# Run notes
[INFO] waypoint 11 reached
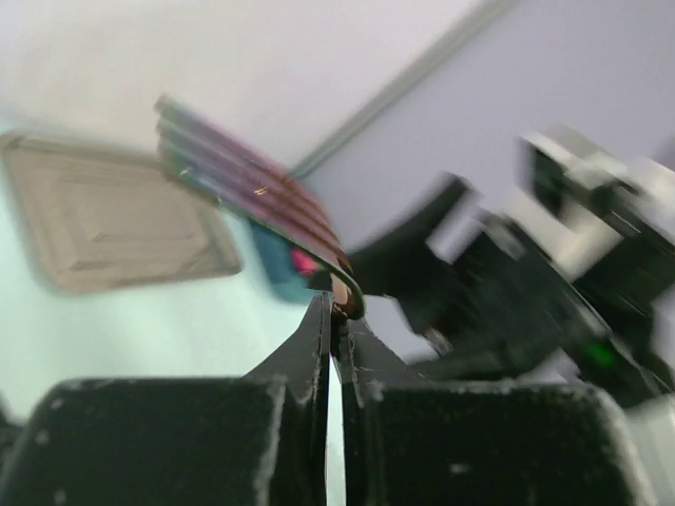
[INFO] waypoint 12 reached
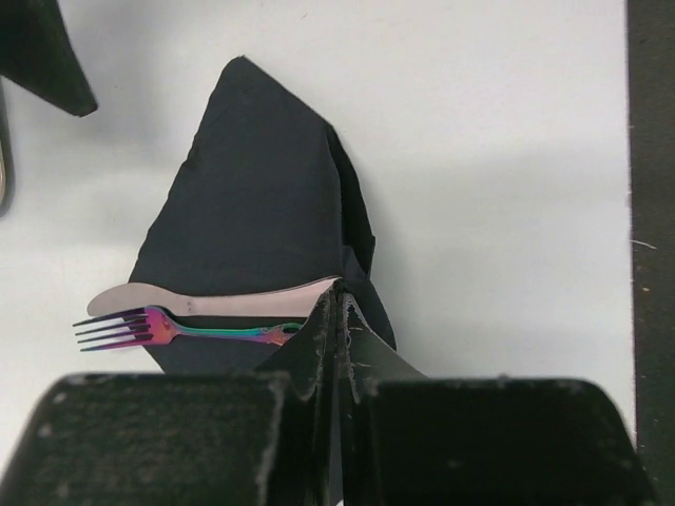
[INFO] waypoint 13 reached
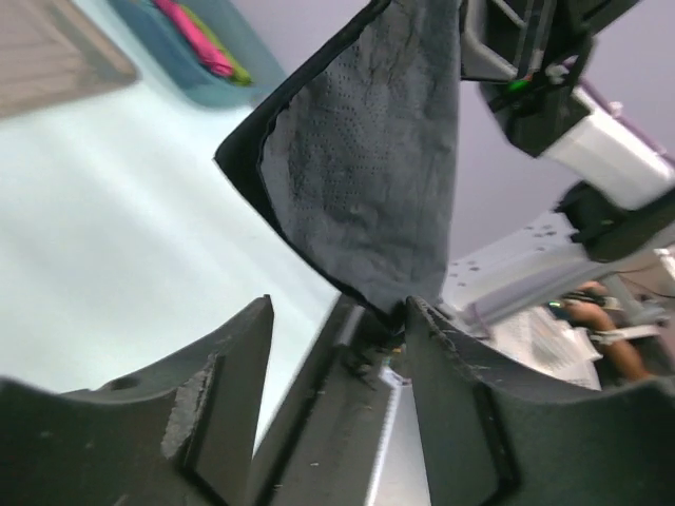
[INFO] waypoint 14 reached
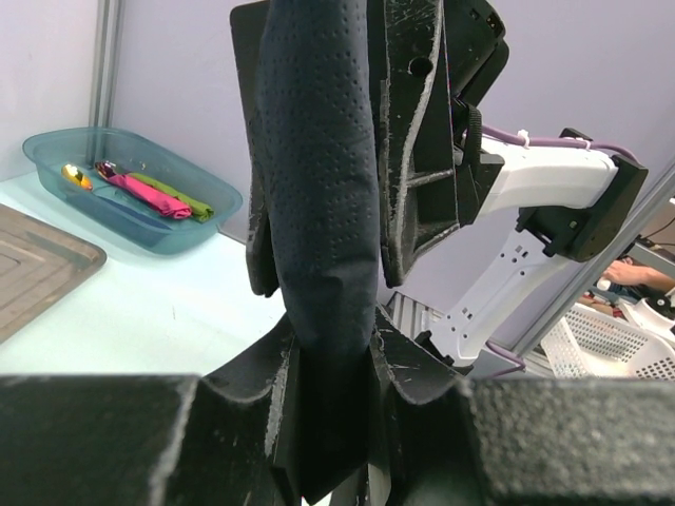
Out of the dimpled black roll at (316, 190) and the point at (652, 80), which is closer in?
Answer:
the dimpled black roll at (316, 190)
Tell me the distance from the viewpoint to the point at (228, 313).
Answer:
0.675 m
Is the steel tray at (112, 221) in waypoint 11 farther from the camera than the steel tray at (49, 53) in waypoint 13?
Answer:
yep
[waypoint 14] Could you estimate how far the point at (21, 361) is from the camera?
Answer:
0.479 m
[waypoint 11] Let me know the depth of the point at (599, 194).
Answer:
0.212 m
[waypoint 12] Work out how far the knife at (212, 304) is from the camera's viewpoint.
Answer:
0.250 m
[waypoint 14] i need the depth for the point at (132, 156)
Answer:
0.887 m
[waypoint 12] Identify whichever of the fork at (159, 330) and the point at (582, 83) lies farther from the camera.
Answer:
the fork at (159, 330)
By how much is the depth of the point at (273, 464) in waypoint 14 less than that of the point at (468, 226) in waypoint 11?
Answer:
0.794 m
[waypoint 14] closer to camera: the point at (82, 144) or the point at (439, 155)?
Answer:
the point at (439, 155)
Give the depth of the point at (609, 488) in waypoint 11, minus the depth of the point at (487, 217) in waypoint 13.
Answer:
-0.836 m
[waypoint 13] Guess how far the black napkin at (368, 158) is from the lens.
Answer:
0.139 m
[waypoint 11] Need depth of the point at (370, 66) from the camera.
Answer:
0.848 m
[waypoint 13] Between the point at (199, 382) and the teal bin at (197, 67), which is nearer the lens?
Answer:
the point at (199, 382)
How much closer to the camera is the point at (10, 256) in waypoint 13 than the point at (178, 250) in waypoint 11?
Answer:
0.335 m
